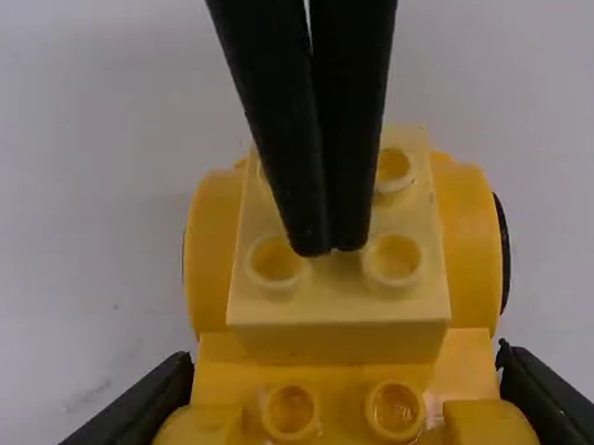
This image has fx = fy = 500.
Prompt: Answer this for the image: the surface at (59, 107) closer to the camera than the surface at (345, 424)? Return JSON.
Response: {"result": false}

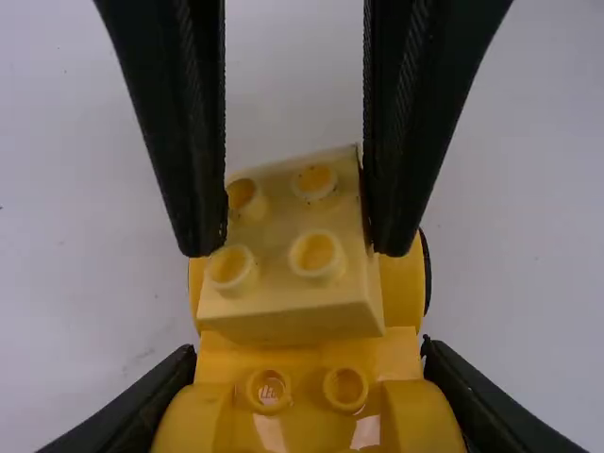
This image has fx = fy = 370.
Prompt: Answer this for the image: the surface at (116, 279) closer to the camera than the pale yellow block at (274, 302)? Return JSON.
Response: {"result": false}

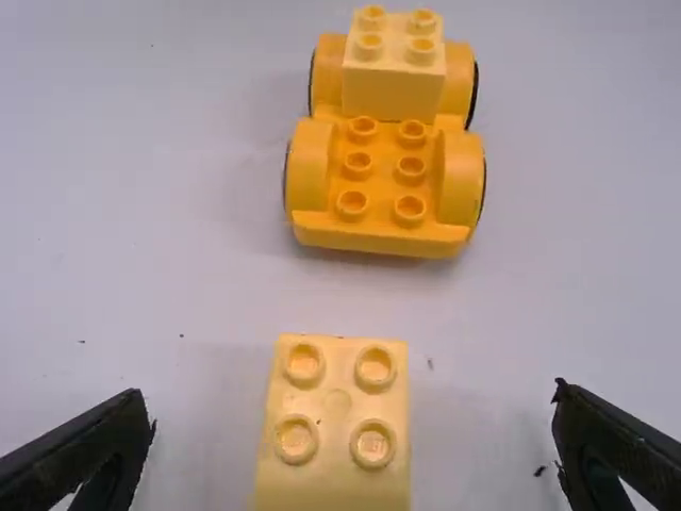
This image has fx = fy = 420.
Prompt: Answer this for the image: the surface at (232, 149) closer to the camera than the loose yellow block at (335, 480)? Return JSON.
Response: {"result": false}

